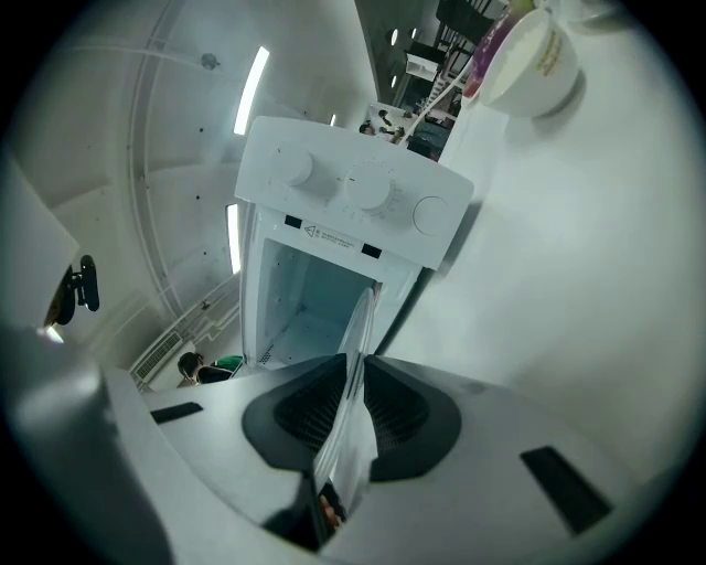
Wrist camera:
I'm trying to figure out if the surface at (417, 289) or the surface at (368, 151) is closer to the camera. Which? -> The surface at (368, 151).
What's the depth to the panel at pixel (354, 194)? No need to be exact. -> Approximately 13 cm.
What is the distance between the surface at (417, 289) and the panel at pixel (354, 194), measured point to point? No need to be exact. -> Approximately 16 cm.
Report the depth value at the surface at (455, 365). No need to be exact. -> Approximately 11 cm.
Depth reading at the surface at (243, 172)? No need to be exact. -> Approximately 14 cm.
